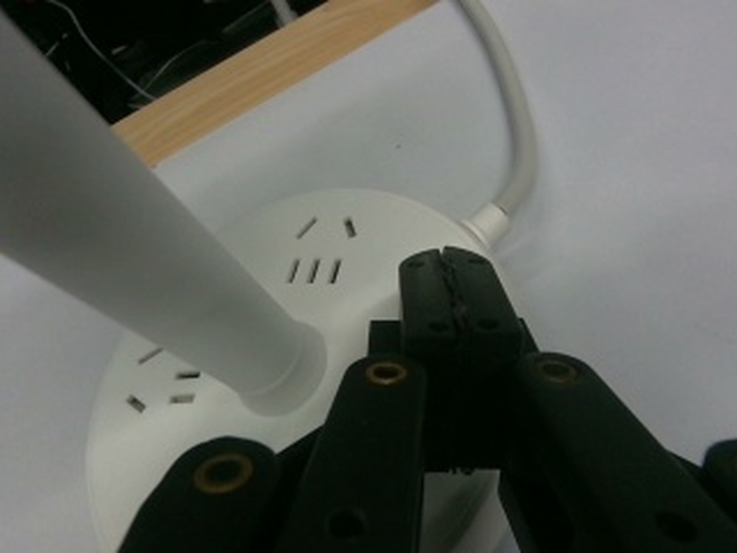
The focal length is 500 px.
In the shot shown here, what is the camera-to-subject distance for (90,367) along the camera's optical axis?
0.192 m

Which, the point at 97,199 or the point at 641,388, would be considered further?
the point at 641,388

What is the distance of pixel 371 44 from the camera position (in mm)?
235

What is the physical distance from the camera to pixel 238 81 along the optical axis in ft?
0.967

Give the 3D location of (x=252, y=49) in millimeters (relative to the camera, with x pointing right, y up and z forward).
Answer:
(-71, 140, 311)

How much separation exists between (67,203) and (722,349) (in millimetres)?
140

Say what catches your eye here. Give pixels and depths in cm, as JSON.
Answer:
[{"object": "stem", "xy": [79, 208], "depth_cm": 6.7}]

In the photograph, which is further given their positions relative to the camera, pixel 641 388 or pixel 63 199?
pixel 641 388

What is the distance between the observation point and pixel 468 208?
0.550 feet

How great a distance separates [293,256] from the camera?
14.2 centimetres

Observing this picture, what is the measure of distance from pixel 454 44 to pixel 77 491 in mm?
220

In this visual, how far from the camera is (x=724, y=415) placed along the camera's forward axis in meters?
0.112

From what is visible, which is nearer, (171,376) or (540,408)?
(540,408)

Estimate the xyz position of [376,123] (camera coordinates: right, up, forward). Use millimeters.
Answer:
(4, 63, 206)

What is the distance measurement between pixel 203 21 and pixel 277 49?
1.437m

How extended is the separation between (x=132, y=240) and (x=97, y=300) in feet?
0.041

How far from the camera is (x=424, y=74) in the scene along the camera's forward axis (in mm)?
211

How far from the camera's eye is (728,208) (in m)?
0.136
